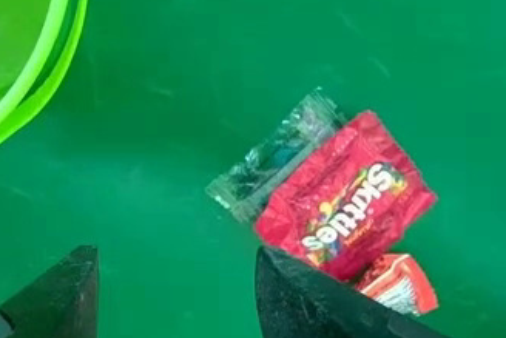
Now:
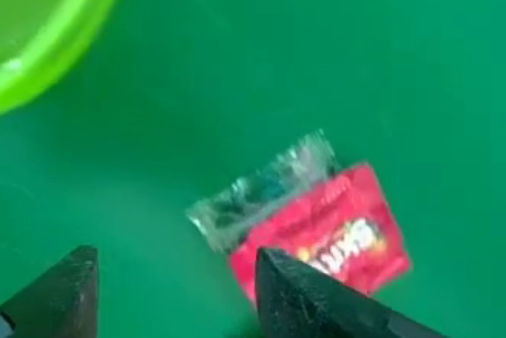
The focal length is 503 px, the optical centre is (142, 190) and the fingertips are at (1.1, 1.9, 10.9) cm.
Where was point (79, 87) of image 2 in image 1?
[79, 89]
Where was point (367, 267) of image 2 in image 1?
[393, 208]
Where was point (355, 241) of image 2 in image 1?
[375, 186]
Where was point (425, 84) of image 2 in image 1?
[412, 20]
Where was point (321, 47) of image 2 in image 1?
[302, 7]
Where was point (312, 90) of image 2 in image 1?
[302, 50]
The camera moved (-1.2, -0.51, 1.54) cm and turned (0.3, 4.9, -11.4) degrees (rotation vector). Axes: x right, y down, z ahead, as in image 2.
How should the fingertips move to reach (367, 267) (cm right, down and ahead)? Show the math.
Same point in image 1: (393, 208)
Lens distortion: small
Corrected for the turn = (393, 208) rotated by (-0.3, -4.9, 11.4) degrees = (333, 253)
Parallax in x = 333 - 367 = -34 px
Pixels from centre = 333 - 142 = 191 px
Depth = (focal length * move right - pixels from centre * move ahead) / parallax = (503 * (-1.2) - 191 * 1.54) / (-34) = (-603.6 - 294.14) / (-34) = -897.74 / (-34) = 26.4 cm
Right of the camera = (x - centre x) * depth / focal length = (367 - 142) * 26.4 / 503 = 11.8 cm
Down from the camera = (y - centre y) * depth / focal length = (267 - 190) * 26.4 / 503 = 4.0 cm
From the fingertips = (right, down, depth) - fingertips = (11.8, 4.0, 26.4) - (1.1, 1.9, 10.9) = (10.7, 2.1, 15.5) cm
Would the fingertips close on that exact spot? no
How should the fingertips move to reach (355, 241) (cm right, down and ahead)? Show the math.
Same point in image 1: (375, 186)
Lens distortion: small
Corrected for the turn = (375, 186) rotated by (-0.3, -4.9, 11.4) degrees = (321, 229)
Parallax in x = 321 - 355 = -34 px
Pixels from centre = 321 - 142 = 179 px
Depth = (focal length * move right - pixels from centre * move ahead) / parallax = (503 * (-1.2) - 179 * 1.54) / (-34) = (-603.6 - 275.66) / (-34) = -879.26 / (-34) = 25.9 cm
Right of the camera = (x - centre x) * depth / focal length = (355 - 142) * 25.9 / 503 = 11.0 cm
Down from the camera = (y - centre y) * depth / focal length = (241 - 190) * 25.9 / 503 = 2.6 cm
From the fingertips = (right, down, depth) - fingertips = (11.0, 2.6, 25.9) - (1.1, 1.9, 10.9) = (9.9, 0.7, 15.0) cm
Would the fingertips close on that exact spot? no
